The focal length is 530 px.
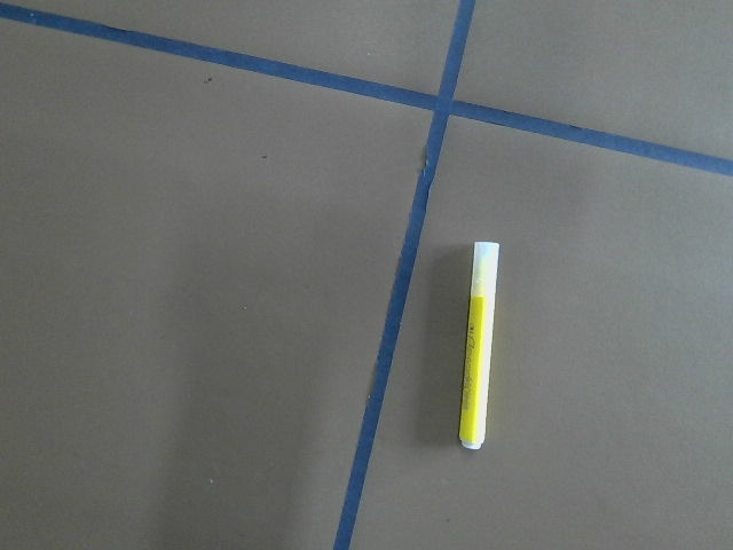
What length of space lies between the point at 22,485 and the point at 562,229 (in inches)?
15.96

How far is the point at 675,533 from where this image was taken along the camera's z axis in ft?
1.139

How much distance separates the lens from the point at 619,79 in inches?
13.99

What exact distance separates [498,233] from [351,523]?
21.7cm

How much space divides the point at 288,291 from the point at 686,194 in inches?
10.80

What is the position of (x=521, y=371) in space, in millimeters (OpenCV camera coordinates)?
(102, 66, 352)

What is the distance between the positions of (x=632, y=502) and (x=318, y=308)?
0.244 m

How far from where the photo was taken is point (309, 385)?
1.168 ft

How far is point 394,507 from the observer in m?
0.353

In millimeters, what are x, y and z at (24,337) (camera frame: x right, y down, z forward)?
(-235, 44, 362)

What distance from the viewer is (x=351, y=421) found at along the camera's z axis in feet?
1.164

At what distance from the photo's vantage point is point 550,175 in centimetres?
35.5

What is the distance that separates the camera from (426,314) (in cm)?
35.5

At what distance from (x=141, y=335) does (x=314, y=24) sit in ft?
0.794

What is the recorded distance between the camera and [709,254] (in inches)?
13.82

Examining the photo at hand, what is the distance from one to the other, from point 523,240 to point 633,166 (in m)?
0.088

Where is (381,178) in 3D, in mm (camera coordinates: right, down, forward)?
(9, -64, 358)

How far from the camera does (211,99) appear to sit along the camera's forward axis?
0.362 metres
